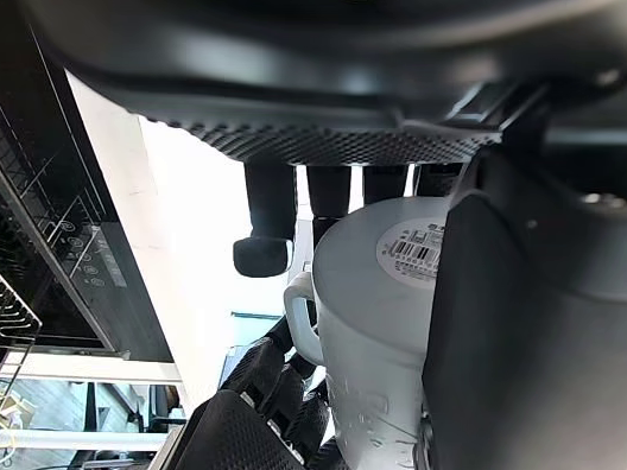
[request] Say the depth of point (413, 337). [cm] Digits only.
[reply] 7.5
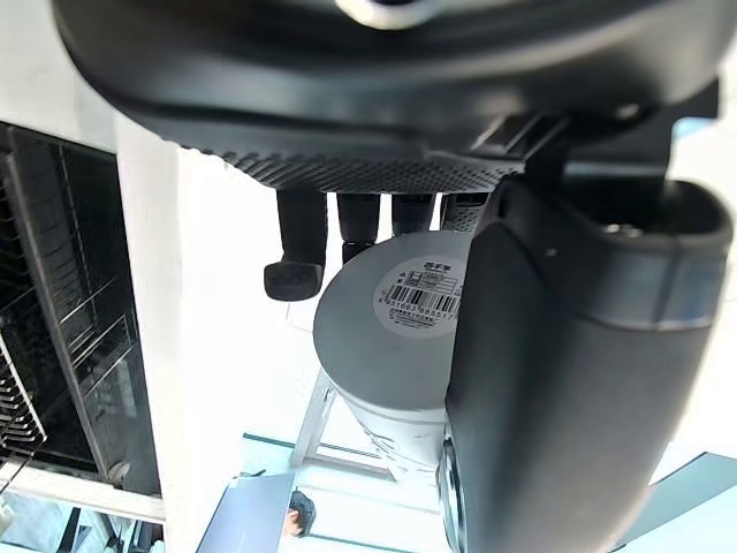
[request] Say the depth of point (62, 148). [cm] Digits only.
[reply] 24.3
